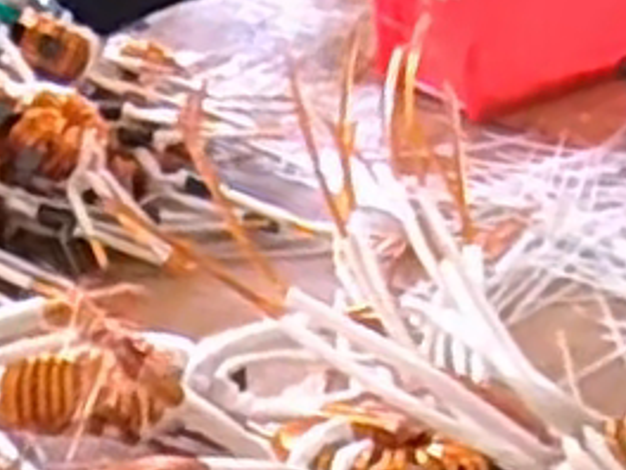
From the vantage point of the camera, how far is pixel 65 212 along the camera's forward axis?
108.9cm

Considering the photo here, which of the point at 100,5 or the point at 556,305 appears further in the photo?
the point at 100,5

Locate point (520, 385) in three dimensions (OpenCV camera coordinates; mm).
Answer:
(103, 75, 723)

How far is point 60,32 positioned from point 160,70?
0.303 feet

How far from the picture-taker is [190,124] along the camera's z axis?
1.184 metres

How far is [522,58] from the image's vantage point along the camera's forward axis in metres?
1.239

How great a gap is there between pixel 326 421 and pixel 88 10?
113.2 centimetres

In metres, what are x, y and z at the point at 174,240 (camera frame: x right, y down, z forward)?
(-0.102, 0.004, 1.090)

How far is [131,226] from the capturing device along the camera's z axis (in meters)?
1.086

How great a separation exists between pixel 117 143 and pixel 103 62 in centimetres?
10.1

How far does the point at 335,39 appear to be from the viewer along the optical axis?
1.508 metres

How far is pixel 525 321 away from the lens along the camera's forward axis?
3.119ft

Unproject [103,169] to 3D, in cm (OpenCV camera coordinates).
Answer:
(-15.5, -4.9, 109.4)

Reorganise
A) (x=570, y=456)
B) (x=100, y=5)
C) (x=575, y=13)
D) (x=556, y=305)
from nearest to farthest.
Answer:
(x=570, y=456), (x=556, y=305), (x=575, y=13), (x=100, y=5)

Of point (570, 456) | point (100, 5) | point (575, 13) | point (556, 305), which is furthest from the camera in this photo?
point (100, 5)

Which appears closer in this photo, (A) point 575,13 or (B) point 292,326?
(B) point 292,326

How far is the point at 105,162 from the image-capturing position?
1.100 m

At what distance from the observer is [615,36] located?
4.136 feet

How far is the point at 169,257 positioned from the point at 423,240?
0.313 meters

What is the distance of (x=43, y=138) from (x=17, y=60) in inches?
3.67

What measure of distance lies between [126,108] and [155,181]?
0.071m

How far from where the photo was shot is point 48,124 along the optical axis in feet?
3.505
